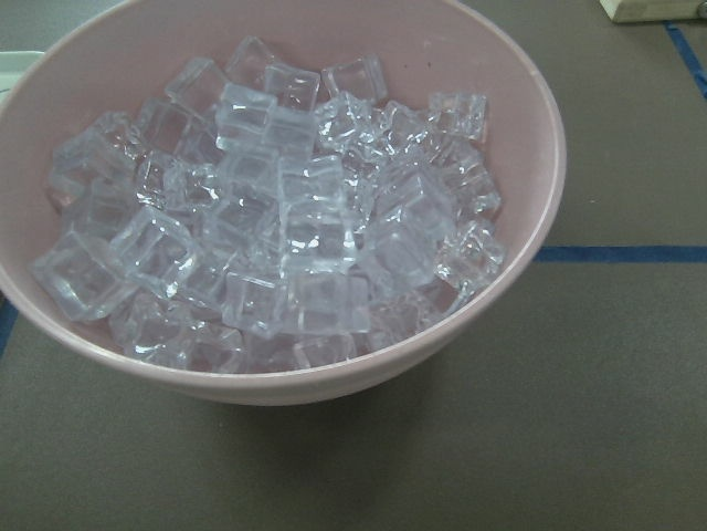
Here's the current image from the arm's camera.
Please report the distance between the lens and the spot at column 393, row 225. Reply in plain English.
Answer: From where the picture was taken, the spot at column 393, row 225 is about 19.6cm away.
Of the two, the spot at column 76, row 50 and the spot at column 120, row 303, which one is farther back? Reply in plain English.
Answer: Comparing the spot at column 76, row 50 with the spot at column 120, row 303, the object at greater depth is the spot at column 76, row 50.
Which has more distance from the camera: the spot at column 338, row 318 or the spot at column 292, row 71? Reply in plain English.
Answer: Between the spot at column 292, row 71 and the spot at column 338, row 318, the object deeper in the scene is the spot at column 292, row 71.
does the camera sit more than 50cm from the spot at column 80, row 514
True or false?
Answer: false
Looking at this photo, what's the depth of the spot at column 573, row 211? Reply in plain English.
Answer: The distance from the camera to the spot at column 573, row 211 comes out to 28.1cm.
Checking: how far is the spot at column 338, row 318 from the spot at column 573, row 211? Reply in plain English.
Answer: In the real scene, the spot at column 338, row 318 and the spot at column 573, row 211 are separated by 17.2cm, point to point.
The spot at column 76, row 50 and the spot at column 80, row 514: distance? Reply in plain English.
Answer: The real-world distance between the spot at column 76, row 50 and the spot at column 80, row 514 is approximately 19.0cm.
